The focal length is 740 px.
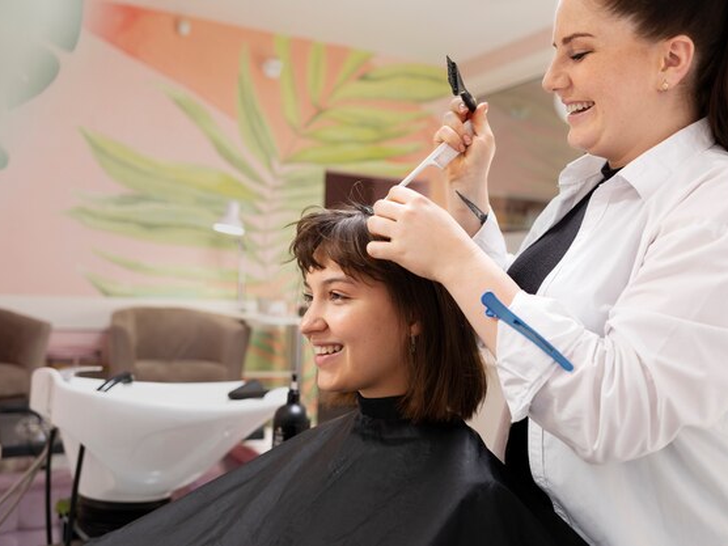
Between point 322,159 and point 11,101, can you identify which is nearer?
point 11,101

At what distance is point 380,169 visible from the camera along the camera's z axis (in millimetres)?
6436

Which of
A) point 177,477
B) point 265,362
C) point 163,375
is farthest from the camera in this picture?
point 265,362

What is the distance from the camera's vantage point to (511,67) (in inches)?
236

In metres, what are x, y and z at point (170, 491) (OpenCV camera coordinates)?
(-0.49, 0.55, 1.90)

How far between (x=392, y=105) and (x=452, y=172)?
5.38 metres

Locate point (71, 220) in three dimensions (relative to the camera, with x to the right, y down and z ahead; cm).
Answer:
(-207, -37, 530)

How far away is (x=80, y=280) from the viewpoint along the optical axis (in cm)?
536

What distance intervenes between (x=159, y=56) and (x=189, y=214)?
1184 mm

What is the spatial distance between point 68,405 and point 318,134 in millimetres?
4721

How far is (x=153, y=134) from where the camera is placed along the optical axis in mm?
5557

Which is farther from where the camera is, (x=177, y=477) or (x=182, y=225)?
(x=182, y=225)

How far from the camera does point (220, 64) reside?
5807 mm

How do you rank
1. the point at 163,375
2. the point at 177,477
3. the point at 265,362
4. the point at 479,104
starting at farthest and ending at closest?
the point at 265,362, the point at 163,375, the point at 177,477, the point at 479,104

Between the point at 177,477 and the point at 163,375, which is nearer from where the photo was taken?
the point at 177,477

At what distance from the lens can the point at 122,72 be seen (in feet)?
17.9

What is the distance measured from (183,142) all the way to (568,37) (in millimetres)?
5055

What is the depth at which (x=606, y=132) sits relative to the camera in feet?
3.12

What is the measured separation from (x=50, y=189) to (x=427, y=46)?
3117mm

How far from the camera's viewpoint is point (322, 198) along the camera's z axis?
20.4 ft

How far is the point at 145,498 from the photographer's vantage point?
1.83m

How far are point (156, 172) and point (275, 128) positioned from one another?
1.03 meters

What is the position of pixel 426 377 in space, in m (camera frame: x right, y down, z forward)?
(0.10, 0.17, 1.18)
